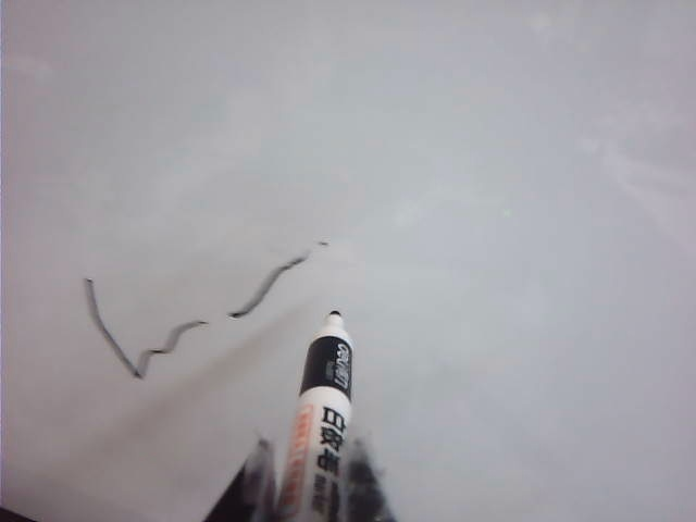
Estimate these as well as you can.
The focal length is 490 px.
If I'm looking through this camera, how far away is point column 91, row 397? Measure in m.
Approx. 0.302 m.
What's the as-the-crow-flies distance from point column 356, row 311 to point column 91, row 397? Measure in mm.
Approx. 182 mm.
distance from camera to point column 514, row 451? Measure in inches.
Approx. 9.5 in.
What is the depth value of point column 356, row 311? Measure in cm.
Approx. 23.9 cm.
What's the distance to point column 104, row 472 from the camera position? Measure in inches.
Approx. 12.9 in.
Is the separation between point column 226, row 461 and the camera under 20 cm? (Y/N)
N.
